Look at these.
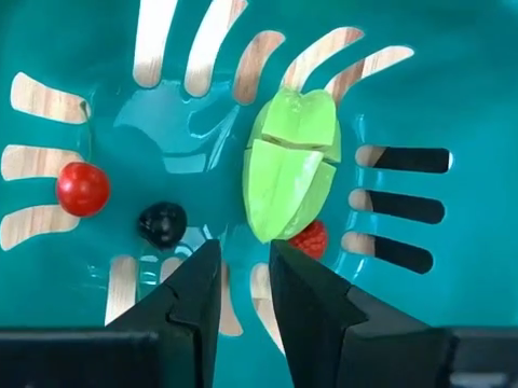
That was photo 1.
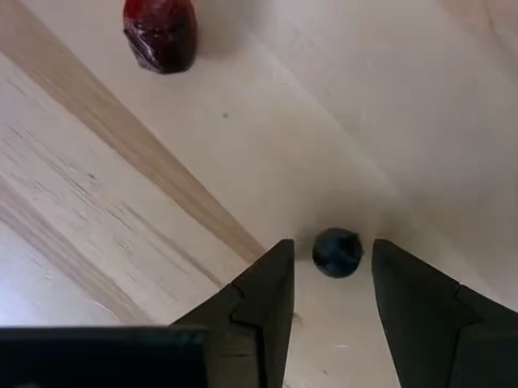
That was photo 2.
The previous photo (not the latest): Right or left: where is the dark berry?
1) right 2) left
2) left
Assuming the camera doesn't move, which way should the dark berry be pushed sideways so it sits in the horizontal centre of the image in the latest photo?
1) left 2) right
1) left
